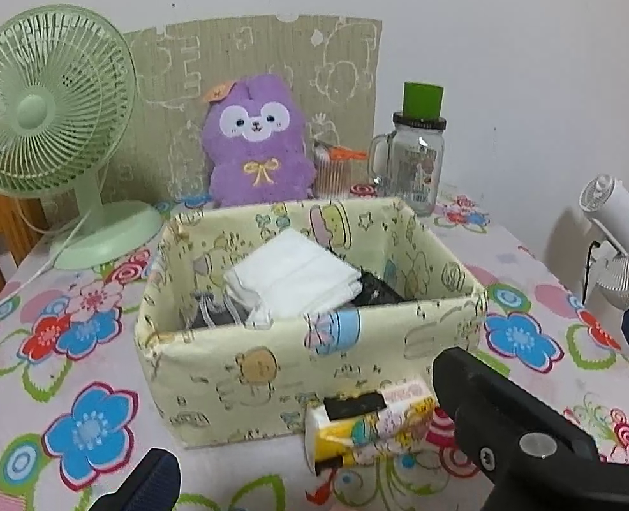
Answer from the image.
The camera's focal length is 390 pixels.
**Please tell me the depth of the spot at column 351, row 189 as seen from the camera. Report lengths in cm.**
62.9 cm

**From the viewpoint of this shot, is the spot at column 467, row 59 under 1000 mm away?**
Yes

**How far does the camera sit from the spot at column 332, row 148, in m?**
0.547 m

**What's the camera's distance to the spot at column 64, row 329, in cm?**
33.6 cm

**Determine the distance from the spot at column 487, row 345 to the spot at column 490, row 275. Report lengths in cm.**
12.6 cm

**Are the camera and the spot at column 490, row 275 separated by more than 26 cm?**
Yes

